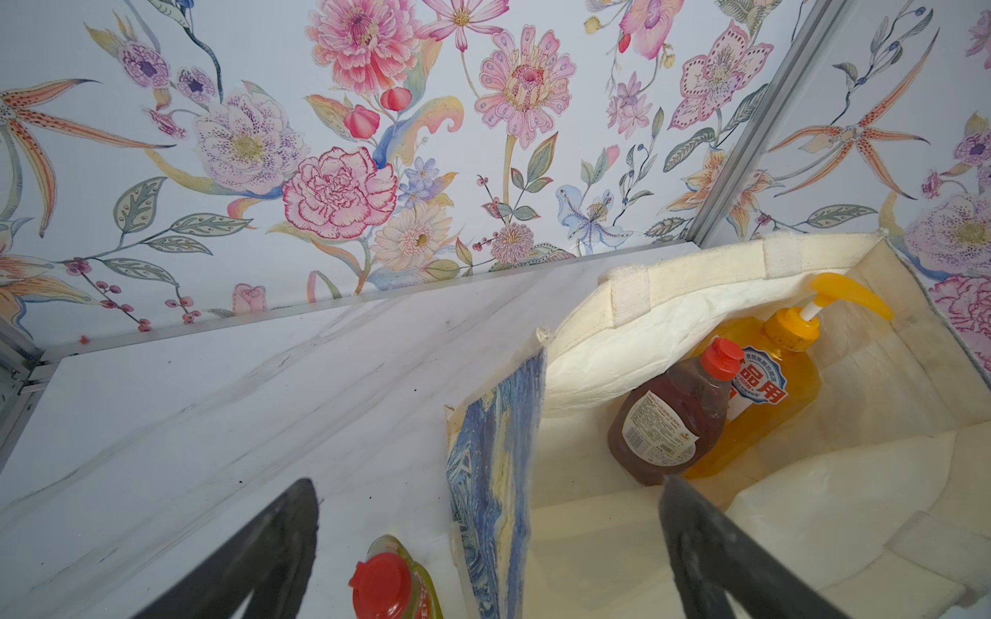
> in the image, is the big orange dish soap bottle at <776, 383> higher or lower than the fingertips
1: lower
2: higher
2
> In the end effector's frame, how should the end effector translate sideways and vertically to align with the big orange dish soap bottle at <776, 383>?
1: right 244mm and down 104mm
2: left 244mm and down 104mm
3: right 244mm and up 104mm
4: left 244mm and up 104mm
1
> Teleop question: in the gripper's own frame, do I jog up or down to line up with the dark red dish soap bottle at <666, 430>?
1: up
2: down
2
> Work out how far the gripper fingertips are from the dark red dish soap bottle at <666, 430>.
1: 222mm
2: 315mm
2
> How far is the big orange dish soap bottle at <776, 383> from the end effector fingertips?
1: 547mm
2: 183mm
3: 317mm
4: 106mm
3
